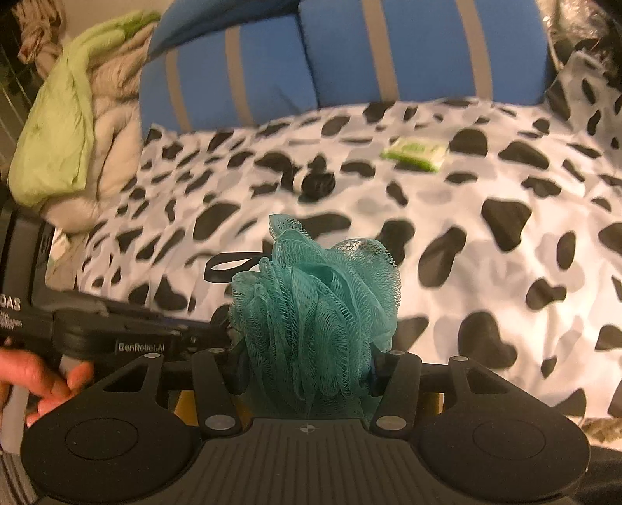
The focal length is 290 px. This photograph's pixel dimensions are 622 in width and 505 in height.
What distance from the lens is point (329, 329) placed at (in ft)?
0.34

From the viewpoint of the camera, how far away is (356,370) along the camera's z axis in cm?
10.3

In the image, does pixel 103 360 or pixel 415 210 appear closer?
pixel 103 360

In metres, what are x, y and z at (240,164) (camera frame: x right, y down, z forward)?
(-0.138, -0.223, 0.576)

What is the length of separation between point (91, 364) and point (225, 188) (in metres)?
0.47

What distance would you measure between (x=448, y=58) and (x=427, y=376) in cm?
65.4

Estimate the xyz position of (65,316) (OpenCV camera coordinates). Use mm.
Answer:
(-142, 27, 127)

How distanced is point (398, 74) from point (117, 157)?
81.0cm

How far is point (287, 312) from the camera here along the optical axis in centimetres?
10.6

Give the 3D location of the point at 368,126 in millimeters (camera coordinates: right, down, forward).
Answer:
(132, -306, 559)

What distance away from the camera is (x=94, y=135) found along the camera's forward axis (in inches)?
24.42

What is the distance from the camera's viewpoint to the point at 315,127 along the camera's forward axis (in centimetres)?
59.1

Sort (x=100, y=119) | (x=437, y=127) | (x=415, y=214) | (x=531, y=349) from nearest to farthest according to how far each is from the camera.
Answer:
(x=531, y=349)
(x=415, y=214)
(x=437, y=127)
(x=100, y=119)

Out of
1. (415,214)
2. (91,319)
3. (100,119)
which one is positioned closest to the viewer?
(91,319)

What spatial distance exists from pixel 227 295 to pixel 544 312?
37.5 centimetres

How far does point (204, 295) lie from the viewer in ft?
1.26

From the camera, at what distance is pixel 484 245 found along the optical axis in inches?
11.13

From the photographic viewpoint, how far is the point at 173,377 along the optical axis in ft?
0.27

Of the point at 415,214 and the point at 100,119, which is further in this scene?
the point at 100,119

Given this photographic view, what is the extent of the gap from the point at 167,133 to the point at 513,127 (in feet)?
2.98

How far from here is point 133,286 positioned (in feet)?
1.55

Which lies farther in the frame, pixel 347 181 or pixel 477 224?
pixel 347 181

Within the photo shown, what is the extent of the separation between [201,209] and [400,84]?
507 mm
